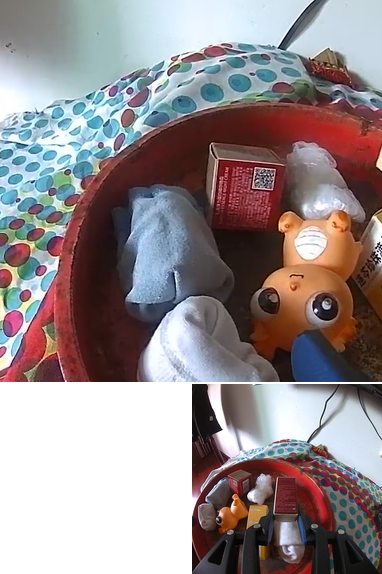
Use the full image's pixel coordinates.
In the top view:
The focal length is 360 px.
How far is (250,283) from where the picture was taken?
0.706 ft

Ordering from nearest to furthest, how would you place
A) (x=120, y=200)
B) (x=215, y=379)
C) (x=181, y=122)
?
(x=215, y=379) → (x=120, y=200) → (x=181, y=122)

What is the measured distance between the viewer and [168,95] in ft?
1.197

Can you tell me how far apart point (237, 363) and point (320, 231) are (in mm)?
90

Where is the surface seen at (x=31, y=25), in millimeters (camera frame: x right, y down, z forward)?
(-248, -280, 513)

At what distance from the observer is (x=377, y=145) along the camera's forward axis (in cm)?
29.8

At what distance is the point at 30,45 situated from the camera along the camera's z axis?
21.24 inches

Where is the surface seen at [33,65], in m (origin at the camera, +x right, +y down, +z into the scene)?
(-0.266, -0.227, 0.566)

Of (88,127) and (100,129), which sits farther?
(88,127)

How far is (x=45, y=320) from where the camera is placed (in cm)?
18.1

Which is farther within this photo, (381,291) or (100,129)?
(100,129)

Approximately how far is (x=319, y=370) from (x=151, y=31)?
0.500 meters

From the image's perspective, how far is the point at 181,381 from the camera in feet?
0.421

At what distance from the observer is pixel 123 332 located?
184mm

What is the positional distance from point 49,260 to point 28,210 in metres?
0.088

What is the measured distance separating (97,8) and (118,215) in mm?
397

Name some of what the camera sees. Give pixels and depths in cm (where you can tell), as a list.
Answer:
- small red box (244, 192): 21.4 cm
- crumpled clear plastic bag (317, 181)
- rolled blue sock (164, 252): 17.3 cm
- rolled white sock (200, 377): 12.6 cm
- round red tray (81, 240): 18.8 cm

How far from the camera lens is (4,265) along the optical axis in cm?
32.5
